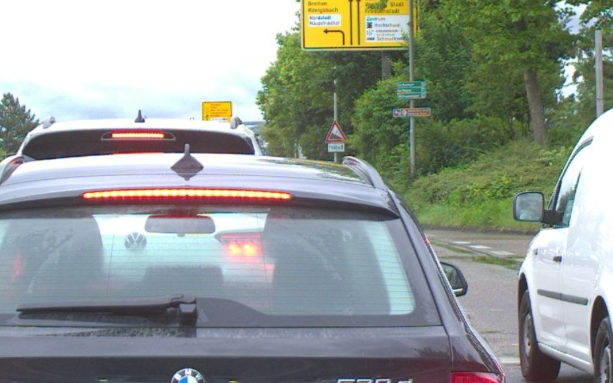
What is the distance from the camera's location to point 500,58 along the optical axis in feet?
199

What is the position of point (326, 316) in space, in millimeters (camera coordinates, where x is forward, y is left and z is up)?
(5545, -47, -297)

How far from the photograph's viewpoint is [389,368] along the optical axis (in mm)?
5465

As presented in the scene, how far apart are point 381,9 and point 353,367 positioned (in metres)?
65.2

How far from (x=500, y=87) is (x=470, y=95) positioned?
410 centimetres

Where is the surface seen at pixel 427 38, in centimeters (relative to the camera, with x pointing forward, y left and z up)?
(7054, -370, 466)

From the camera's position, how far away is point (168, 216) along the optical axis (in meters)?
5.88

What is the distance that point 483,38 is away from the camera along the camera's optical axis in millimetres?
65412

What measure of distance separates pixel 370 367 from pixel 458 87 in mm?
59507

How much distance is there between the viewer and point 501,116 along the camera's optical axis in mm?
62447

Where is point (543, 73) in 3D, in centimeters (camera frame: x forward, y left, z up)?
(6071, -621, 308)

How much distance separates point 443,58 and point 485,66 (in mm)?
1184

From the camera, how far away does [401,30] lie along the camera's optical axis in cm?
7047

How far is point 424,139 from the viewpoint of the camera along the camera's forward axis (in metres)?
66.2

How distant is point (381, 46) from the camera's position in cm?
7047

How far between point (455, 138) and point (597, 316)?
47.9 metres

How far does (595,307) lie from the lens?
13.3 meters
